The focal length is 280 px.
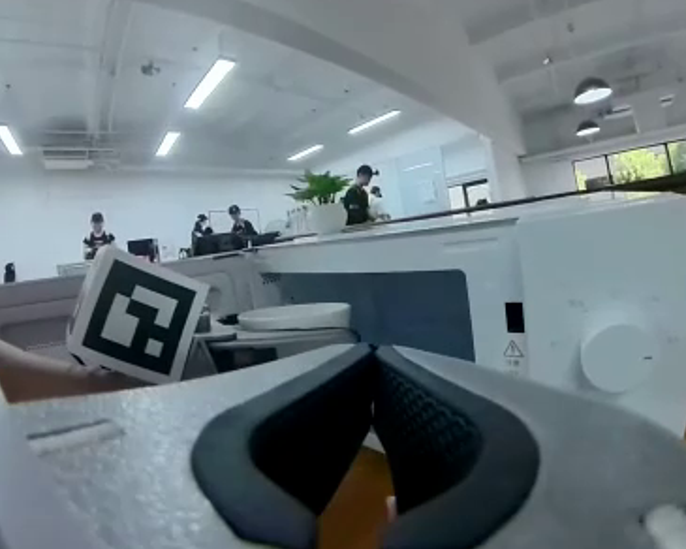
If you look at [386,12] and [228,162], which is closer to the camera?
[386,12]

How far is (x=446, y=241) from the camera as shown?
0.652ft

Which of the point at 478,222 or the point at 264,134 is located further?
the point at 264,134

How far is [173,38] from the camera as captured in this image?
237.8 cm

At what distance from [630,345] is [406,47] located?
2.721 metres

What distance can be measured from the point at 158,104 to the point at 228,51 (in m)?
1.681

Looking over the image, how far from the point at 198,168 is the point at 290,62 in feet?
10.115

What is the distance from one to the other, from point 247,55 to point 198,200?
3.120 m

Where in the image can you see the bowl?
[294,320]

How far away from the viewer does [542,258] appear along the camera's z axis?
5.11 inches

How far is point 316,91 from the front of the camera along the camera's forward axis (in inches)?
153.78

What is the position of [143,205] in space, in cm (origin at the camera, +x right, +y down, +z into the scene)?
(-370.0, -109.4, 468.5)

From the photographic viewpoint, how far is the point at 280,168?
5.537 m

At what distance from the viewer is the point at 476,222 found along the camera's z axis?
18.0 centimetres

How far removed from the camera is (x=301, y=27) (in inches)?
48.73

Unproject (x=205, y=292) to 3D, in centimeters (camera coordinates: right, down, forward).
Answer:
(-8.3, 1.3, 17.1)

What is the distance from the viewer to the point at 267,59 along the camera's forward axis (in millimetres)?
3005

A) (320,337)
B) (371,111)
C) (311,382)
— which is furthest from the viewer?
(371,111)

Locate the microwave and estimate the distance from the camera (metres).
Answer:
(609,309), 0.109 metres
